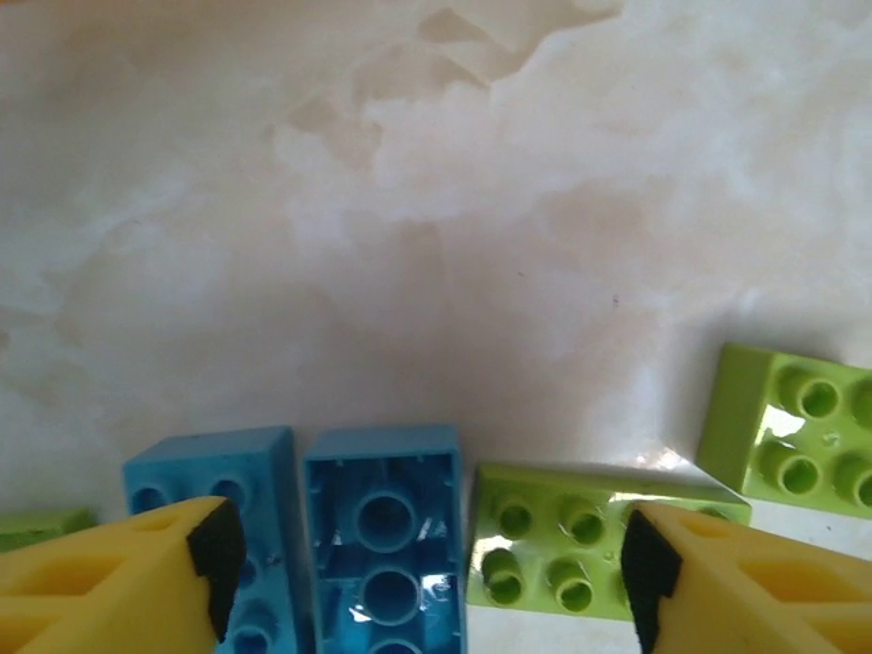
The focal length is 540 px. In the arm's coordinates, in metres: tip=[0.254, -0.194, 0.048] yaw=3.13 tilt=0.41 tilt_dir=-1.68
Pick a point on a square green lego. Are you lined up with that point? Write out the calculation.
Square green lego: pixel (788, 423)
Going straight down, the gripper lands at: (427, 491)
Offset right in the image ≈ 0.076 m
Offset up in the image ≈ 0.014 m
Image right, in the arm's axes = (cos(yaw), sin(yaw)) = (cos(3.13), sin(3.13)) = (-1.000, 0.012)
Image up, in the arm's axes = (-sin(yaw), cos(yaw)) = (-0.012, -1.000)
Move = offset right × image right + offset up × image up = 0.076 × (-1.000, 0.012) + 0.014 × (-0.012, -1.000) = (-0.076, -0.013) m
New position = tip + move = (0.254, -0.194) + (-0.076, -0.013) = (0.178, -0.207) m
Length of the move = √((-0.076)² + (-0.013)²) = 0.077 m
Lined up (within 0.02 m)? 0.077 ≥ 0.02, so no
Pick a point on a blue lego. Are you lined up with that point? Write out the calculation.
Blue lego: pixel (383, 497)
Going straight down, the gripper lands at: (427, 491)
Offset right in the image ≈ -0.010 m
Offset up in the image ≈ -0.003 m
Image right, in the arm's axes = (cos(yaw), sin(yaw)) = (cos(3.13), sin(3.13)) = (-1.000, 0.012)
Image up, in the arm's axes = (-sin(yaw), cos(yaw)) = (-0.012, -1.000)
Move = offset right × image right + offset up × image up = -0.010 × (-1.000, 0.012) + (-0.003) × (-0.012, -1.000) = (0.010, 0.003) m
New position = tip + move = (0.254, -0.194) + (0.010, 0.003) = (0.264, -0.191) m
Length of the move = √(0.010² + 0.003²) = 0.010 m
Lined up (within 0.02 m)? 0.010 < 0.02, so yes
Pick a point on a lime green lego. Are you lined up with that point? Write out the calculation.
Lime green lego: pixel (549, 525)
Going straight down, the gripper lands at: (427, 491)
Offset right in the image ≈ 0.028 m
Offset up in the image ≈ -0.012 m
Image right, in the arm's axes = (cos(yaw), sin(yaw)) = (cos(3.13), sin(3.13)) = (-1.000, 0.012)
Image up, in the arm's axes = (-sin(yaw), cos(yaw)) = (-0.012, -1.000)
Move = offset right × image right + offset up × image up = 0.028 × (-1.000, 0.012) + (-0.012) × (-0.012, -1.000) = (-0.028, 0.012) m
New position = tip + move = (0.254, -0.194) + (-0.028, 0.012) = (0.226, -0.182) m
Length of the move = √((-0.028)² + 0.012²) = 0.030 m
Lined up (within 0.02 m)? 0.030 ≥ 0.02, so no
